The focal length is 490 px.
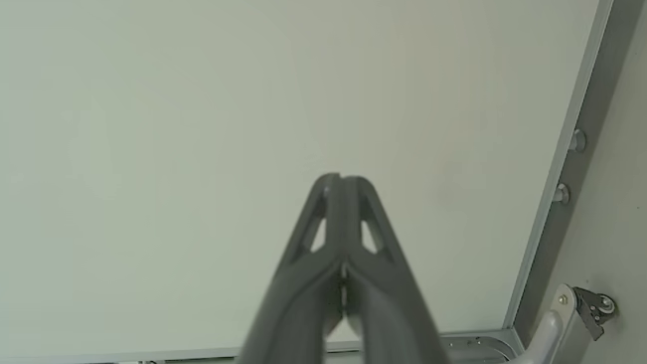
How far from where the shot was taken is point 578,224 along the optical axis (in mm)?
830

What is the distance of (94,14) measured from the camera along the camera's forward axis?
0.584 metres

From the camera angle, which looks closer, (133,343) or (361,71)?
(361,71)

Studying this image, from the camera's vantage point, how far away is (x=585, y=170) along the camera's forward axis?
0.799 meters

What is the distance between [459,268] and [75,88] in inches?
26.44

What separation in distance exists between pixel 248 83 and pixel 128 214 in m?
0.283

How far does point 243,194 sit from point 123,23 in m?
0.295

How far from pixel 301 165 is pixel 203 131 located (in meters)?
0.151

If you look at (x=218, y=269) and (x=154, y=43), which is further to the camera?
(x=218, y=269)

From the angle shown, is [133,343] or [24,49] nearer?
[24,49]

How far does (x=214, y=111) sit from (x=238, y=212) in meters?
0.174

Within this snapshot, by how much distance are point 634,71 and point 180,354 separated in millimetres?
892

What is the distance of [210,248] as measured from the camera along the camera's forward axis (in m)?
0.798

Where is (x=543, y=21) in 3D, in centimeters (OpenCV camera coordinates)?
(29.1, -21.2, 62.9)

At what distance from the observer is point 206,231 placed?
2.555 feet

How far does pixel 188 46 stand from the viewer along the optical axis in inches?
24.33

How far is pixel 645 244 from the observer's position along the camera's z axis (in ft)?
2.202

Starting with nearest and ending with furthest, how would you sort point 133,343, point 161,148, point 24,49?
1. point 24,49
2. point 161,148
3. point 133,343

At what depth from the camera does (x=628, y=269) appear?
0.711 m

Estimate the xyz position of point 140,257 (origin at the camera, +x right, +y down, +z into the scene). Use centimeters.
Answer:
(-29.4, 12.1, 79.3)

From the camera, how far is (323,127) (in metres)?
0.698

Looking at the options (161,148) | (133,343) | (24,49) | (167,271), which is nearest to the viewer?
(24,49)

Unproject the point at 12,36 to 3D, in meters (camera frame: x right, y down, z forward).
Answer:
(-0.385, -0.180, 0.586)
